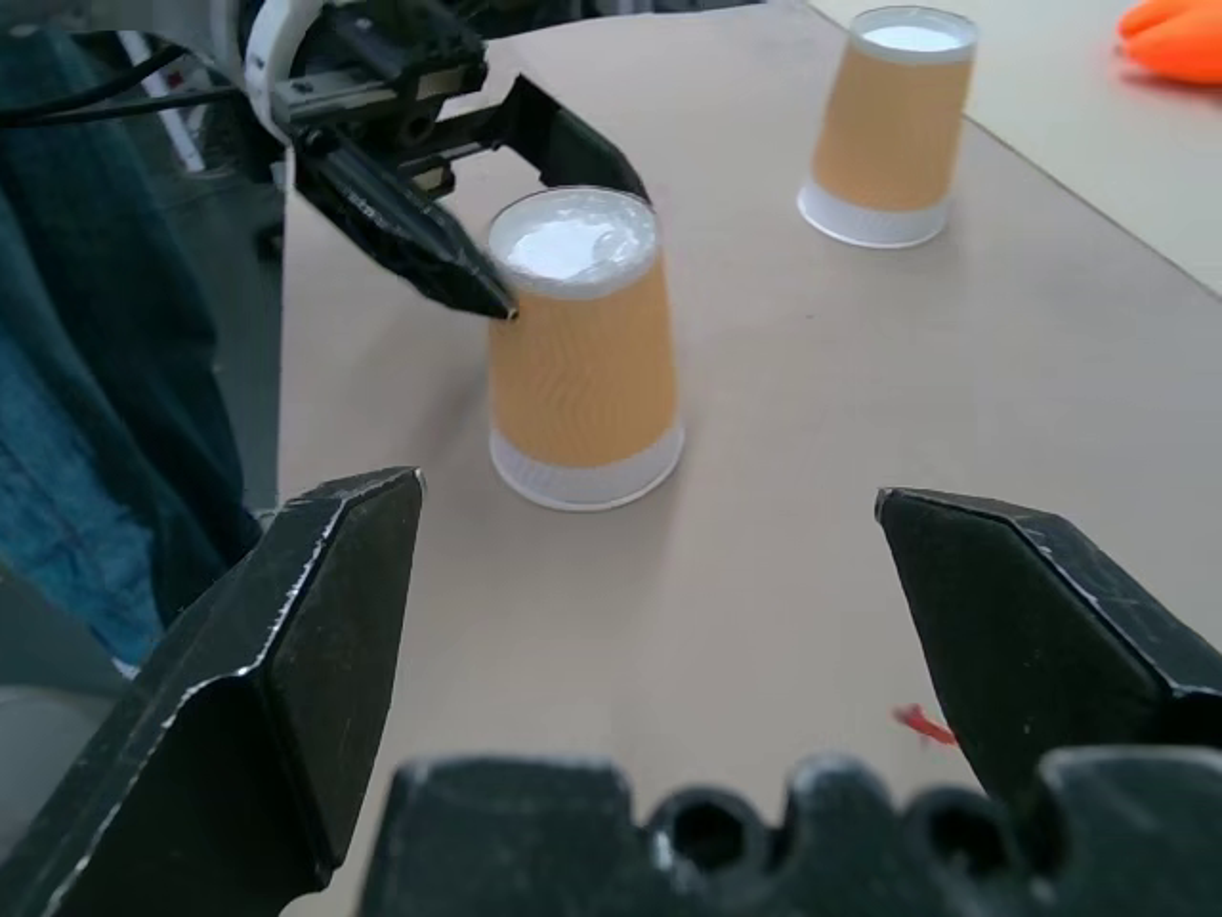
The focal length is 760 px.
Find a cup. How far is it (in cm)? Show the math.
Position in the image: (587, 430)
Opposite edges: (580, 187), (588, 508)
Span in pixels = sqrt((588 - 580)^2 + (508 - 187)^2) = 321 px
True span: about 10.7 cm
Depth = focal length * true span / span in pixels = 760 * 10.7 / 321 = 25.3 cm
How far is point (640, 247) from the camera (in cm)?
22.2
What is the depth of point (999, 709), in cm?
7.7
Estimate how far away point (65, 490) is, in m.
0.698
